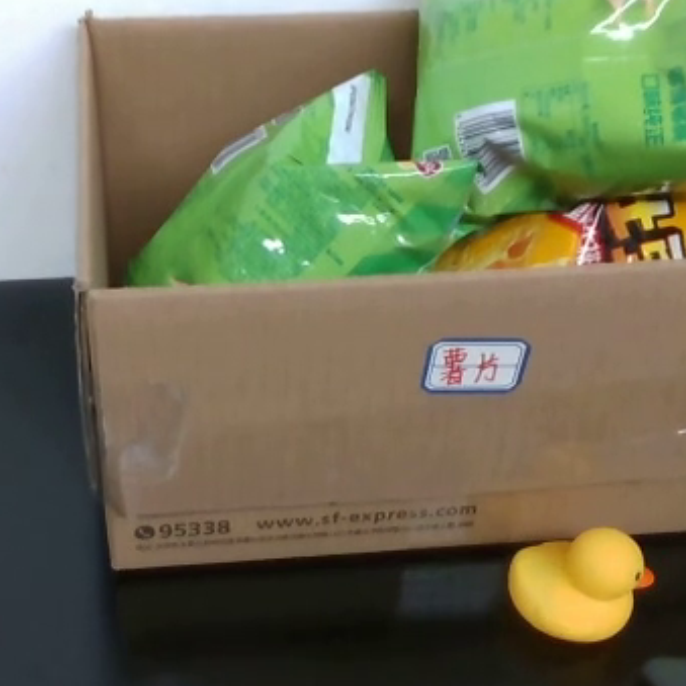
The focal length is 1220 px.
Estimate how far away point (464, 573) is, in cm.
52.4
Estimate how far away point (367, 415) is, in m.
0.463
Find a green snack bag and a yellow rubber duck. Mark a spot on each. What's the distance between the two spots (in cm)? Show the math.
Green snack bag: pixel (602, 77), depth ≈ 47.5 cm
Yellow rubber duck: pixel (573, 587), depth ≈ 49.8 cm
Difference across the image ≈ 20.0 cm
Depth difference = 49.8 - 47.5 = 2.3 cm
Total distance = √(difference across the image² + depth difference²) = √(20.0² + 2.3²) = 20.1 cm
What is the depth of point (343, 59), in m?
0.582
